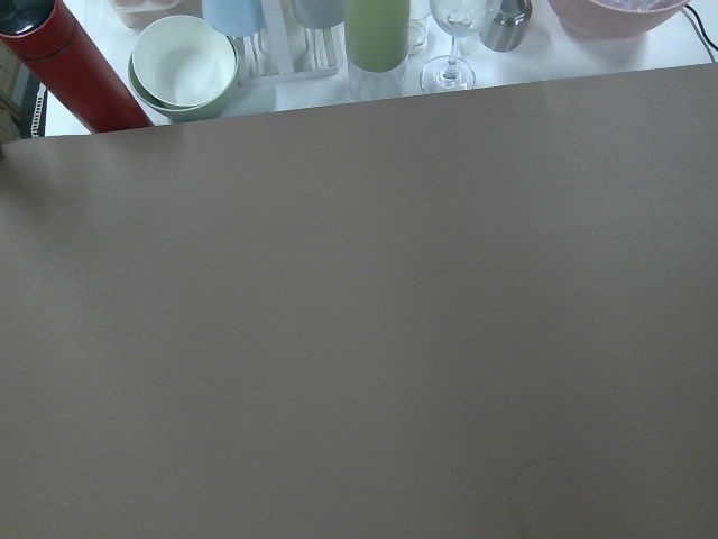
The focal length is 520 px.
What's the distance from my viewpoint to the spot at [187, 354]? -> 0.47m.
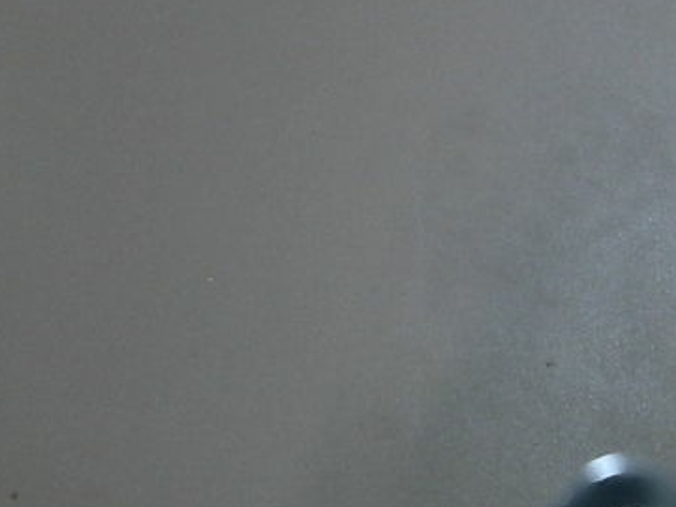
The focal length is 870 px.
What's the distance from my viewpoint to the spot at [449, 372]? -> 0.28m.
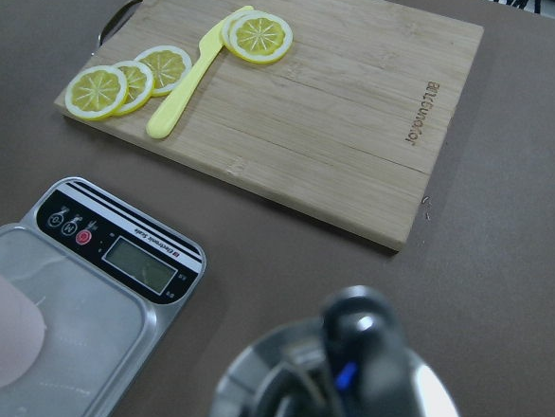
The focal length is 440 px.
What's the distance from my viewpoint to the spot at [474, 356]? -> 0.30m.
